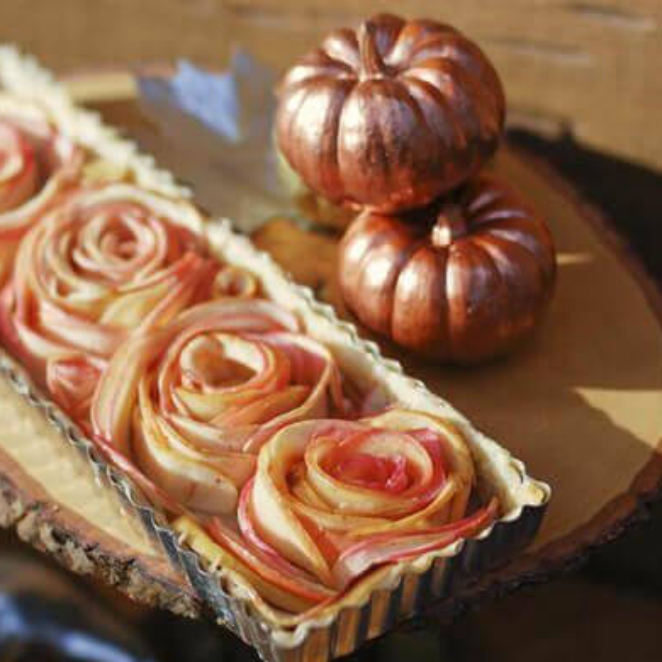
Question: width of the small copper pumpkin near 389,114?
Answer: Something like 9.0 centimeters.

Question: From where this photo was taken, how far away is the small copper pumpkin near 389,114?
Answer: It's 61.3 centimeters away.

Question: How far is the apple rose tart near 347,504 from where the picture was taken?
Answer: The camera is 55.8 centimeters from the apple rose tart near 347,504.

